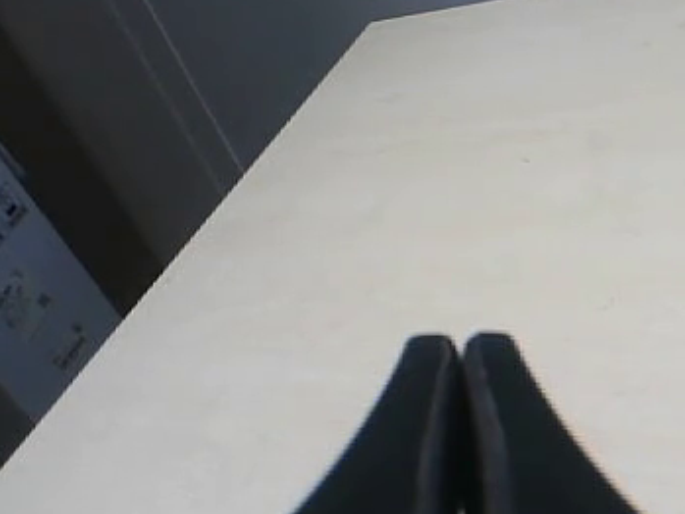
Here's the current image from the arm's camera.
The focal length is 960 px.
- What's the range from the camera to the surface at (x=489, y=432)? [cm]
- 9.2 centimetres or so.
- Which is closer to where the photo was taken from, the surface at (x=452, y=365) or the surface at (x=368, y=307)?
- The surface at (x=452, y=365), it seems.
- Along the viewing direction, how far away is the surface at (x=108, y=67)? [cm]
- Maybe 160.5 centimetres.
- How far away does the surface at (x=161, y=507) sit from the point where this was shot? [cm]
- 43.2 centimetres from the camera.
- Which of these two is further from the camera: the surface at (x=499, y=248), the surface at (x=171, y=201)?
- The surface at (x=171, y=201) sits farther back.
